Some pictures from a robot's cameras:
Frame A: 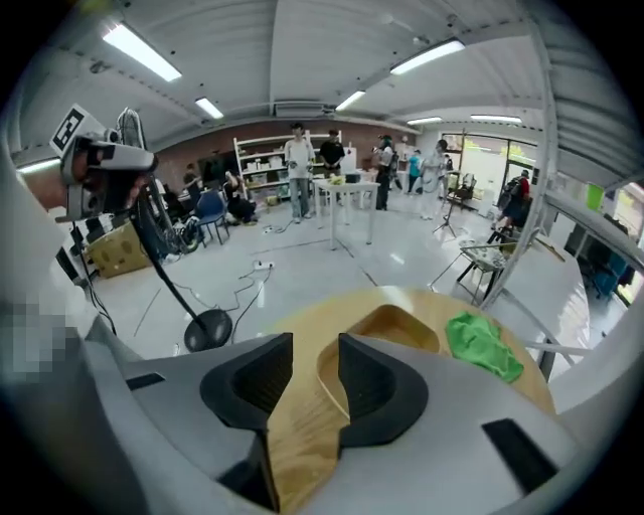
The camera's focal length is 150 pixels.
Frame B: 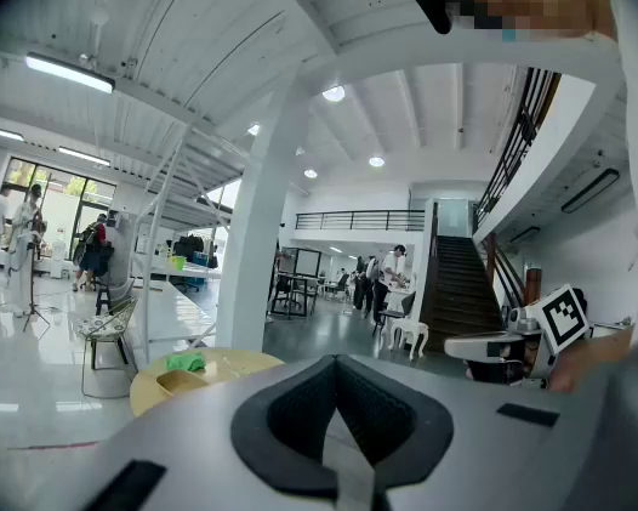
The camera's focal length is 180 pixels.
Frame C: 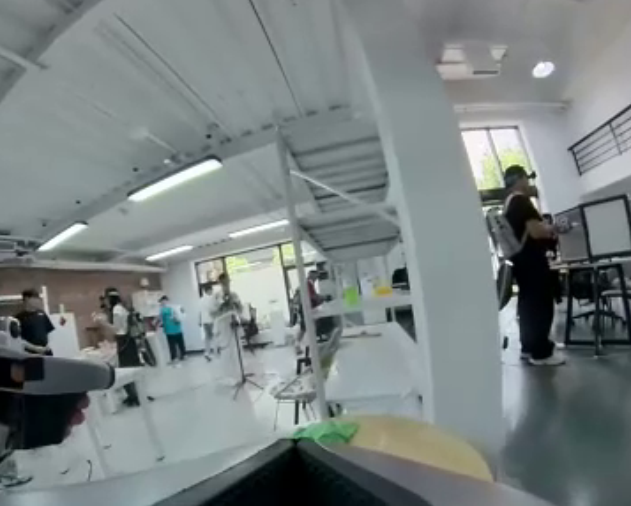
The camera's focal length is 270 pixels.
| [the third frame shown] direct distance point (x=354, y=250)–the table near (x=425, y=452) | 2.00 m |
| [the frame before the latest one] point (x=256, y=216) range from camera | 1.14 m |
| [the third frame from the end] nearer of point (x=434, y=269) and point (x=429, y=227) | point (x=434, y=269) |
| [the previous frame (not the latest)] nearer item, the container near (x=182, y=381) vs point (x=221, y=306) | the container near (x=182, y=381) |
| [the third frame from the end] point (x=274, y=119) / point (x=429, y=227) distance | 4.91 m |
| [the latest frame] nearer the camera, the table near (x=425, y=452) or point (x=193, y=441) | the table near (x=425, y=452) |
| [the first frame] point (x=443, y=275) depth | 1.42 m |
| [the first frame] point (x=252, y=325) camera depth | 1.06 m |
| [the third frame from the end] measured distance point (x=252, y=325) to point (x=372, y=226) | 1.73 m |
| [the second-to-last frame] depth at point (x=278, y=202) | 1.27 m |
